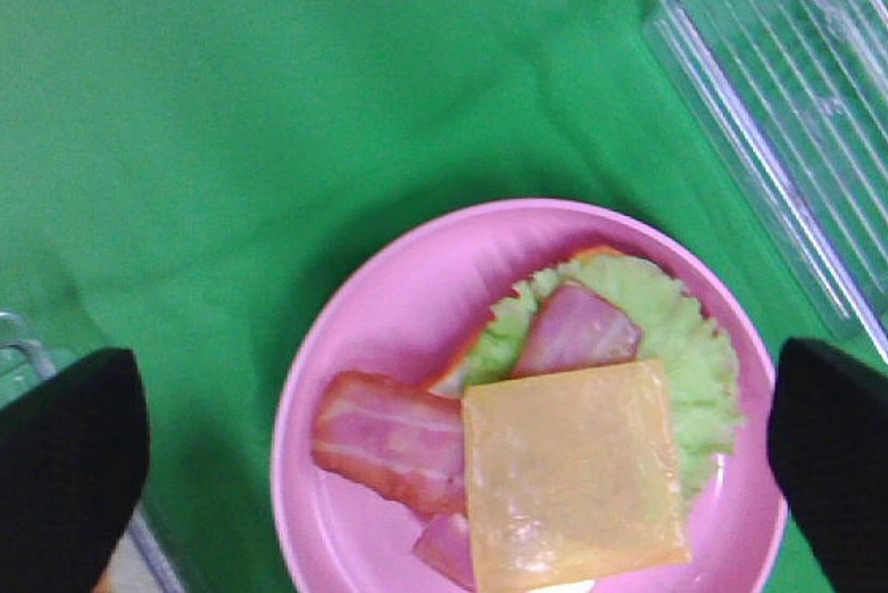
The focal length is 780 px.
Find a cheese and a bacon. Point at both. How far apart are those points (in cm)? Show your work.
Cheese: at (572, 474), depth ≈ 31.4 cm
Bacon: at (388, 434), depth ≈ 31.1 cm
Gap across the image ≈ 7.5 cm
Depth gap = 31.4 - 31.1 = 0.3 cm
Distance = sqrt(gap across the image^2 + depth gap^2) = sqrt(7.5^2 + 0.3^2) = 7.5 cm
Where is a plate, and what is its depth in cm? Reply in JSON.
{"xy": [405, 310], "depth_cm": 33.0}
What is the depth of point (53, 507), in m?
0.095
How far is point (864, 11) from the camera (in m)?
0.376
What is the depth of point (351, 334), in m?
0.322
